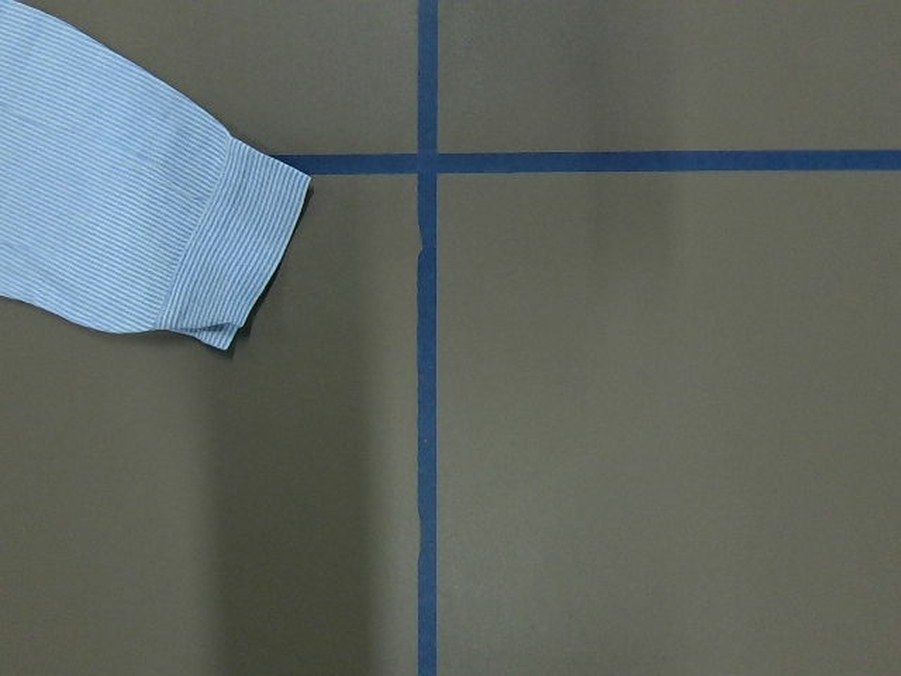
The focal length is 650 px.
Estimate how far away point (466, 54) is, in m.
0.325
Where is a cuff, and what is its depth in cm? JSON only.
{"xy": [240, 240], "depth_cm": 33.0}
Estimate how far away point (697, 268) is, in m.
0.329
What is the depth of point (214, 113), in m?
0.330
